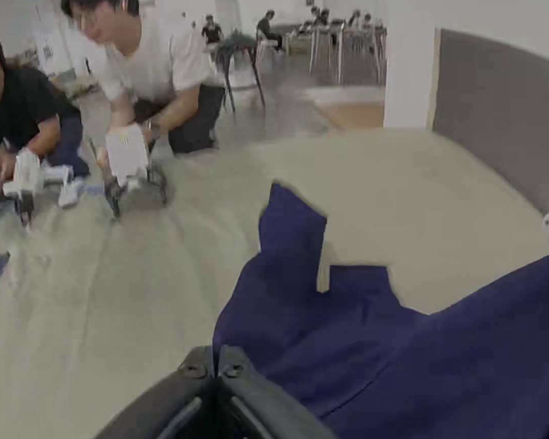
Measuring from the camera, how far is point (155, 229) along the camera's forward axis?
0.59 meters

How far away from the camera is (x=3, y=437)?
0.675 ft

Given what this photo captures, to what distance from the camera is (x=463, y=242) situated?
52.5 centimetres

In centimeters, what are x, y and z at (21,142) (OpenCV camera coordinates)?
(-106.8, -36.1, 88.9)

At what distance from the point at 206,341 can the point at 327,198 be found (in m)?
0.41

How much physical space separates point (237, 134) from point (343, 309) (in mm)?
2293

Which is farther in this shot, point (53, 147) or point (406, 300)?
point (53, 147)

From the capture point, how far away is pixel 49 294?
0.44 m

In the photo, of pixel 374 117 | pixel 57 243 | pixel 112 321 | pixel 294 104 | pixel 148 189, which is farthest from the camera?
pixel 294 104

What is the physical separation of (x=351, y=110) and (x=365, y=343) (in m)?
2.67

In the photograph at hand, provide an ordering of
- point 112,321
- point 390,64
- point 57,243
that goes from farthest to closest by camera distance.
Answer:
point 390,64
point 57,243
point 112,321

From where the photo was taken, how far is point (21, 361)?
31.5cm

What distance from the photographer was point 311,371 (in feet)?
1.04

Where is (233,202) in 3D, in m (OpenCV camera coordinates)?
(-0.093, -0.040, 0.656)

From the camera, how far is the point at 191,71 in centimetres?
88.5

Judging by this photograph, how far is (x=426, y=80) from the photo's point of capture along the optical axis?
1045 mm

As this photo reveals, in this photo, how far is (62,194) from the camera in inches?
28.13

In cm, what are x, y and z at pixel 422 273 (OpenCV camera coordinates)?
(26.5, 9.0, 47.1)

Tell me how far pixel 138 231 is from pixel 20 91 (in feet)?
3.00

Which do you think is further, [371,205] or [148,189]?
[148,189]

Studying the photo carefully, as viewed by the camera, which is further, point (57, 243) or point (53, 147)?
point (53, 147)

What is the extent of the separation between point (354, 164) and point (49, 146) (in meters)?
1.15

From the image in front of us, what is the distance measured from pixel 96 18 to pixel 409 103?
1287 mm
